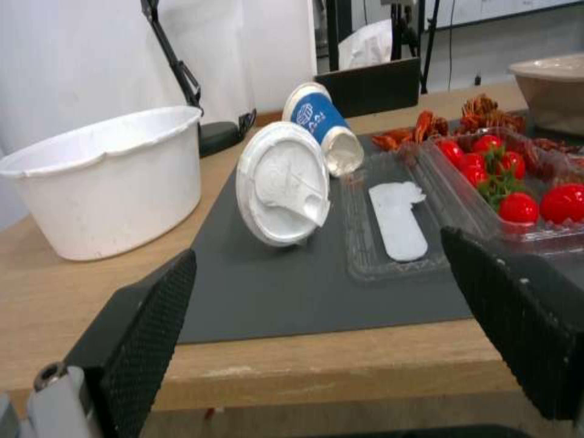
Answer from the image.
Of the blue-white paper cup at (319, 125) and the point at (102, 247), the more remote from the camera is the blue-white paper cup at (319, 125).
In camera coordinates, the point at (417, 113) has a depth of 24.5 in.
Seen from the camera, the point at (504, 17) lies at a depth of 88.9 in.
